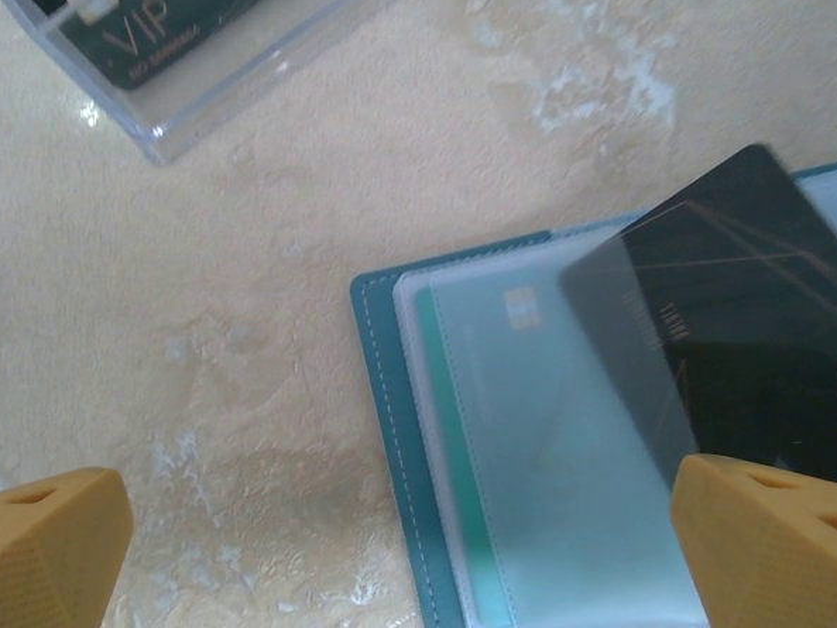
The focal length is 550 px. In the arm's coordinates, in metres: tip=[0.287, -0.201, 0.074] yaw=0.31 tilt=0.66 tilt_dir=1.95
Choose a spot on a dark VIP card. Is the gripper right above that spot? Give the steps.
Dark VIP card: pixel (748, 253)
Going straight down, the gripper lands at: (404, 455)
Offset right in the picture ≈ 0.072 m
Offset up in the picture ≈ 0.043 m
Picture right, in the arm's axes = (cos(yaw), sin(yaw)) = (cos(0.31), sin(0.31)) = (0.952, 0.305)
Picture up, in the arm's axes = (-sin(yaw), cos(yaw)) = (-0.305, 0.952)
Move = offset right × picture right + offset up × picture up = 0.072 × (0.952, 0.305) + 0.043 × (-0.305, 0.952) = (0.055, 0.063) m
New position = tip + move = (0.287, -0.201) + (0.055, 0.063) = (0.342, -0.138) m
Length of the move = √(0.055² + 0.063²) = 0.084 m
Lined up (within 0.02 m)? 0.084 ≥ 0.02, so no
